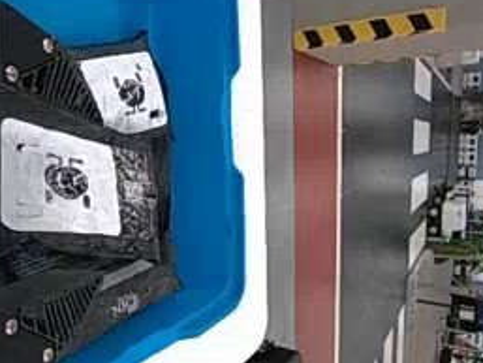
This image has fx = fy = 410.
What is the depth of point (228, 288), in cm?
35.7
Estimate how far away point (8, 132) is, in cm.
22.3
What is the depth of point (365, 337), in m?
4.37
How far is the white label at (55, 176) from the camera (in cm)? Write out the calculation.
Real span ≈ 7.2 cm
Opposite edges: (0, 176), (115, 176)
Apparent span = 115 - 0 = 115 px
Distance = focal length × real span / apparent span = 410 × 7.2 / 115 = 25.7 cm
